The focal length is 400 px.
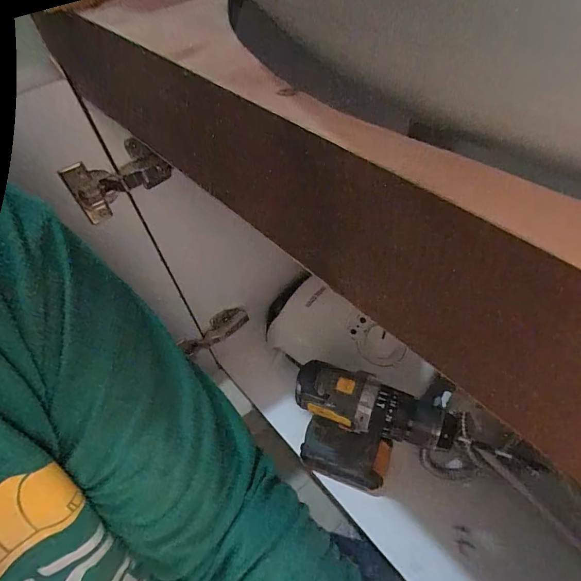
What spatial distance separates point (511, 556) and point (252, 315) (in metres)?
0.471

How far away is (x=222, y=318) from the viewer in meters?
0.637

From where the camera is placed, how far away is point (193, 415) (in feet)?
0.839

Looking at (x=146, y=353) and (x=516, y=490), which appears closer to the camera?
(x=146, y=353)

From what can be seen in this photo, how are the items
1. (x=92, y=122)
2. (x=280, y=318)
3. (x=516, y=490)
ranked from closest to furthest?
(x=92, y=122), (x=516, y=490), (x=280, y=318)

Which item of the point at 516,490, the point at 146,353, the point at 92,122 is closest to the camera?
the point at 146,353

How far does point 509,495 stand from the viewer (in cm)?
50.2

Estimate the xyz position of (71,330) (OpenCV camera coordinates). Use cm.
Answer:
(-10.7, 1.9, 19.7)

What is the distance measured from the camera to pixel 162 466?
0.232 meters

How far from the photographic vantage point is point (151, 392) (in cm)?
23.4

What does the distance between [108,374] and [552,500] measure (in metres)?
0.528

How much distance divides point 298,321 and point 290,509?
39.1cm

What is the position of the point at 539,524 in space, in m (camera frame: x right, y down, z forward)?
(0.299, 0.280, 0.483)

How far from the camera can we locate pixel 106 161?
372 millimetres

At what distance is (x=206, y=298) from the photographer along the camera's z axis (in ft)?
1.975

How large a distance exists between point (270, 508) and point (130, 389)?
0.406 ft

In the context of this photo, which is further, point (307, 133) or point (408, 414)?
point (408, 414)

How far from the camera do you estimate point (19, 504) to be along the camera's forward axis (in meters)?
0.189

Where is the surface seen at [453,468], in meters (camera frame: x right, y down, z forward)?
(0.216, 0.236, 0.533)

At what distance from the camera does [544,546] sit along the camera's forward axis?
48.1cm

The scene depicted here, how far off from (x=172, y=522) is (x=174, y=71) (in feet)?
0.786

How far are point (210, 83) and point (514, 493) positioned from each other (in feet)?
1.868

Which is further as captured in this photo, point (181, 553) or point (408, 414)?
point (408, 414)
